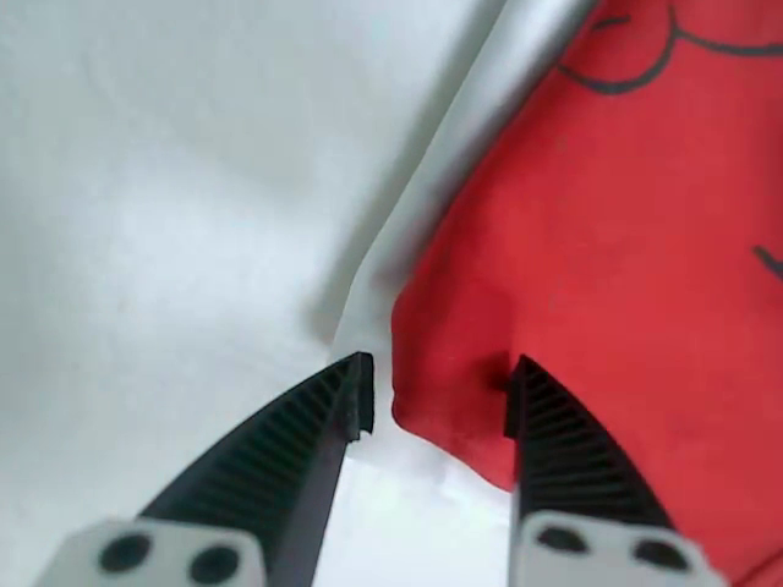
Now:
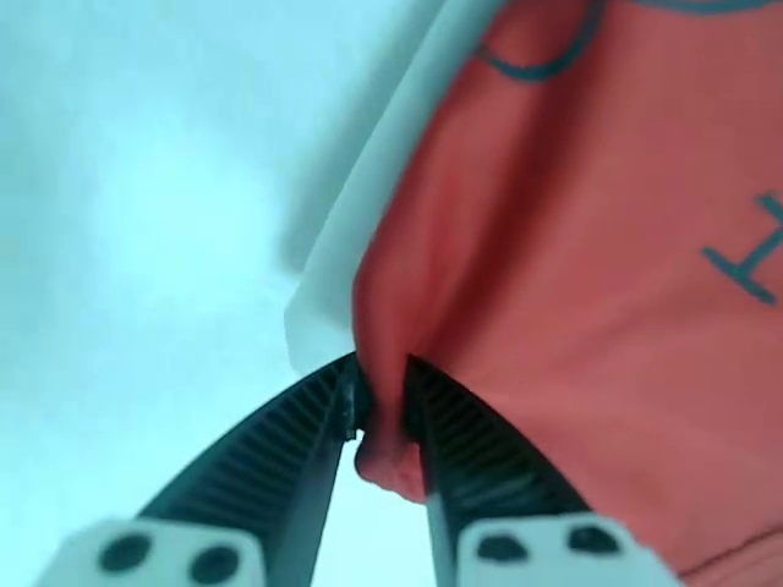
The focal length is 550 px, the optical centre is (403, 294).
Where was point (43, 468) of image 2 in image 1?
hidden
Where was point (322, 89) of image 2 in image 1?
[330, 203]
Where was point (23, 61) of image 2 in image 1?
[58, 199]
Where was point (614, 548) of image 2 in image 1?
on the gripper
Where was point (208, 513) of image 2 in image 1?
on the gripper
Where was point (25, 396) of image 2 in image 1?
[61, 500]
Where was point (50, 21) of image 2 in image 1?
[83, 164]
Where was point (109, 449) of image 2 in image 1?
hidden
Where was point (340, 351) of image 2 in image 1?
hidden
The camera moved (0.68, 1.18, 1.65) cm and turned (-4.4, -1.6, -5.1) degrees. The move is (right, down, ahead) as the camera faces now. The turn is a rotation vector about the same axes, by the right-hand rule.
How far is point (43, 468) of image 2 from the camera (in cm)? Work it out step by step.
Same point in image 1: hidden, so can't triangulate
Estimated depth ≈ 19.1 cm
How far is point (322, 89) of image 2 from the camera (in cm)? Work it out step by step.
Same point in image 1: (330, 203)
Lens distortion: small
Without the rotation = (330, 203) rotated by (4.4, 1.6, 5.1) degrees = (355, 154)
Shift in y = 154 - 89 = 65 px
Pixels from centre = 154 - 294 = -140 px
Depth = (focal length * move down - pixels from centre * move ahead) / shift = (550 * 1.18 - (-140) * 1.65) / 65 = (649 - (-231)) / 65 = 880 / 65 = 13.5 cm
